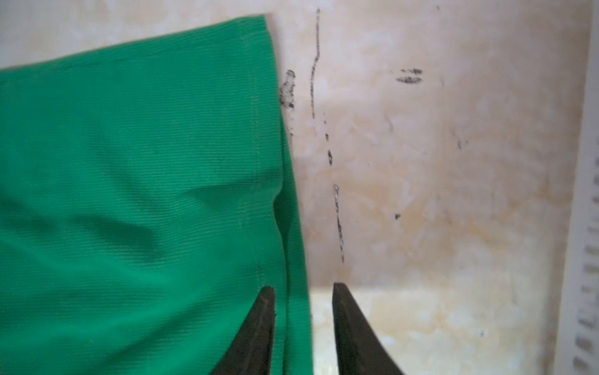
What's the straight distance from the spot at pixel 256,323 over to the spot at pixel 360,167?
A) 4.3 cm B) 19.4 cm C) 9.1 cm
C) 9.1 cm
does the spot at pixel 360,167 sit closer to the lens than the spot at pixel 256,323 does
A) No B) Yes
A) No
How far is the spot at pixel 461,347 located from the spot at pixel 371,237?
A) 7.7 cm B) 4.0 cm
A) 7.7 cm
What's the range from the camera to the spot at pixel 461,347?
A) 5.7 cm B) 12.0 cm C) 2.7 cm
B) 12.0 cm
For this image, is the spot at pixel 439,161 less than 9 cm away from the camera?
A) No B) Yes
A) No
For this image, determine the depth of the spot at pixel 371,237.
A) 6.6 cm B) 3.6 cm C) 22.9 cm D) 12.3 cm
D) 12.3 cm
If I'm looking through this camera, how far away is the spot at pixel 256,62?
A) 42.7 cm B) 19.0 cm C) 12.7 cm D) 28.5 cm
C) 12.7 cm
